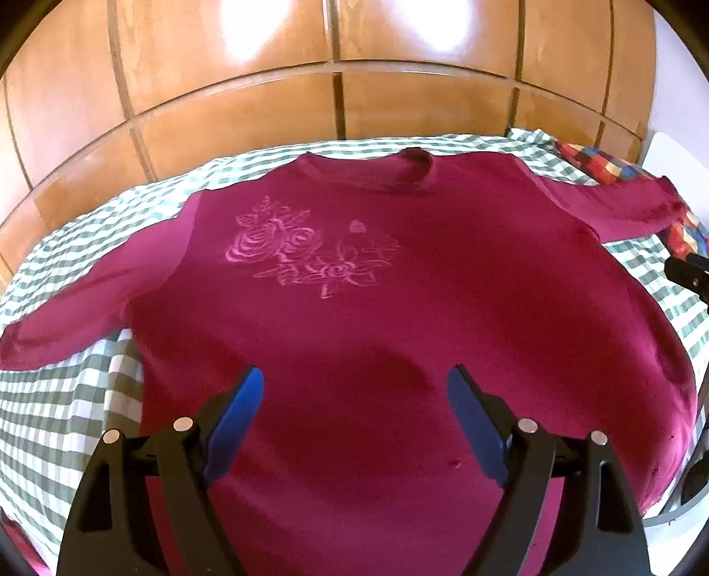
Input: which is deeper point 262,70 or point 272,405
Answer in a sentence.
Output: From the camera's viewpoint, the farther of point 262,70 and point 272,405 is point 262,70.
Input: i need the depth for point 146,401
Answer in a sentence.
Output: Point 146,401 appears at a camera distance of 12.7cm.
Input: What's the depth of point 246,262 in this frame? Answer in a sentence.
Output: The camera is separated from point 246,262 by 20.1cm.
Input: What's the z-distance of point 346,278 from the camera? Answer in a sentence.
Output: Measured from the camera, point 346,278 is 18.7cm away.
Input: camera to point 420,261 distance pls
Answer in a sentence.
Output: Seen from the camera, point 420,261 lies at a depth of 19.6cm.
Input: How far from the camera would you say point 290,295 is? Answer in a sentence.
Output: In this image, the depth of point 290,295 is roughly 17.7cm.
